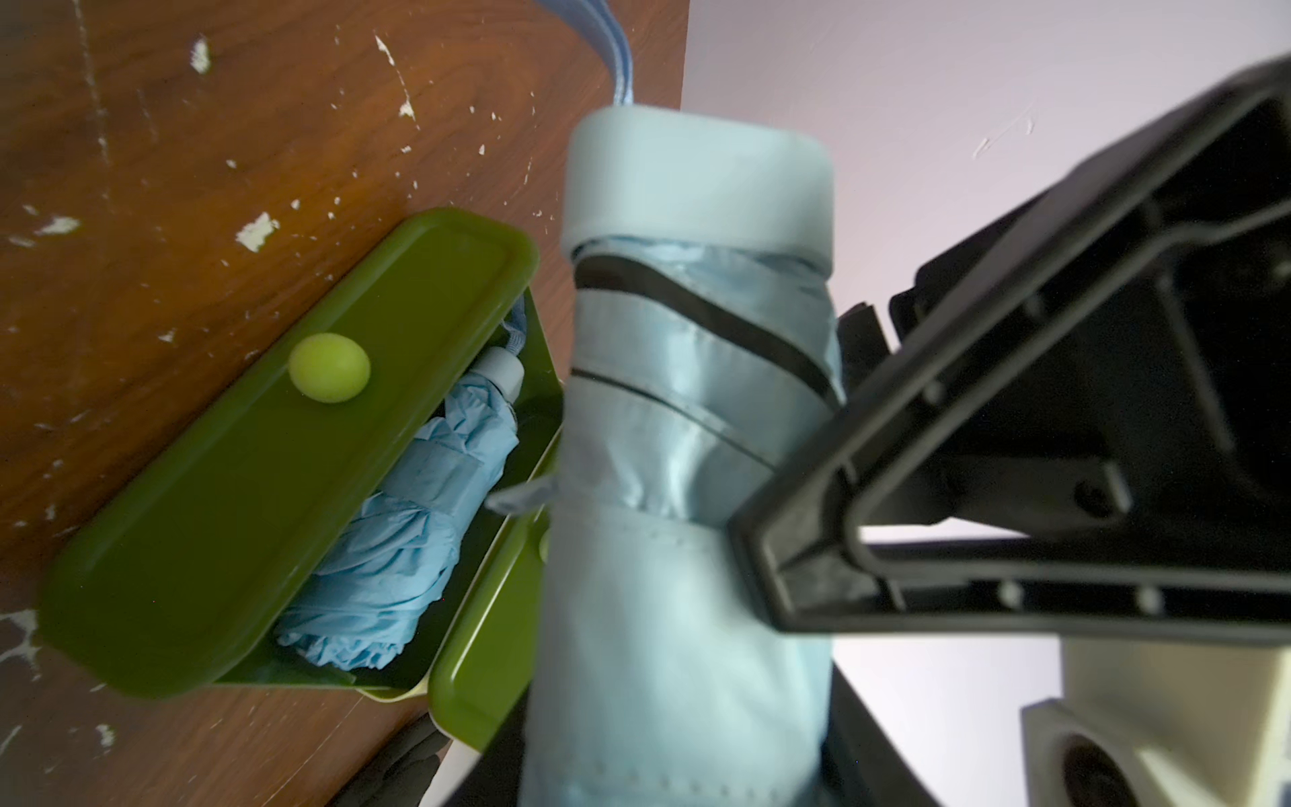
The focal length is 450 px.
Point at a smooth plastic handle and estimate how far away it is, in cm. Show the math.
Location: (698, 175)
Edge pixels: (565, 174), (834, 201)
Size in the image = sqrt((834 - 565)**2 + (201 - 174)**2) = 270 px
Actual size ~ 4.3 cm
Depth = focal length * actual size / size in the image = 450 * 4.3 / 270 = 7.2 cm
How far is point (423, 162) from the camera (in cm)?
24.0
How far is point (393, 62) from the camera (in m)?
0.21
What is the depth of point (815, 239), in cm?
7.0
